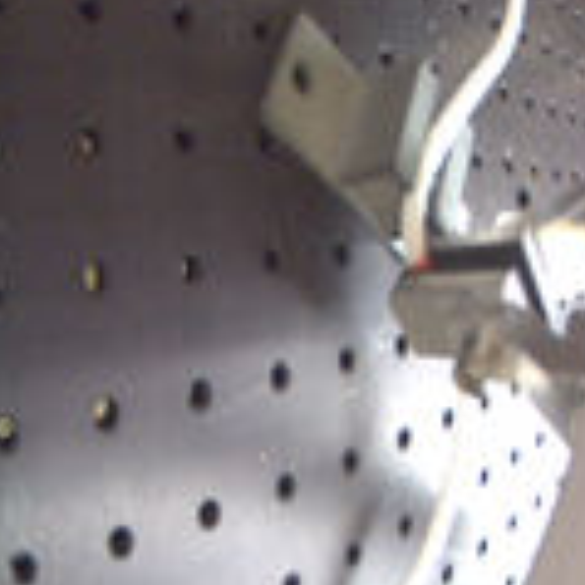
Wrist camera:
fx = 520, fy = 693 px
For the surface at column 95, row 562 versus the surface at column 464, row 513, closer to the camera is the surface at column 95, row 562.
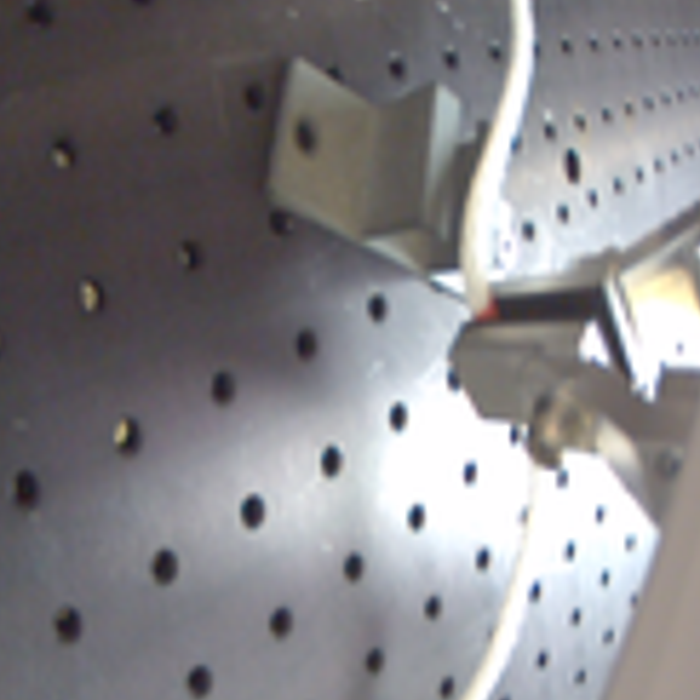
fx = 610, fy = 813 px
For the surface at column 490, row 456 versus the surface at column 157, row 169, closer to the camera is the surface at column 157, row 169.
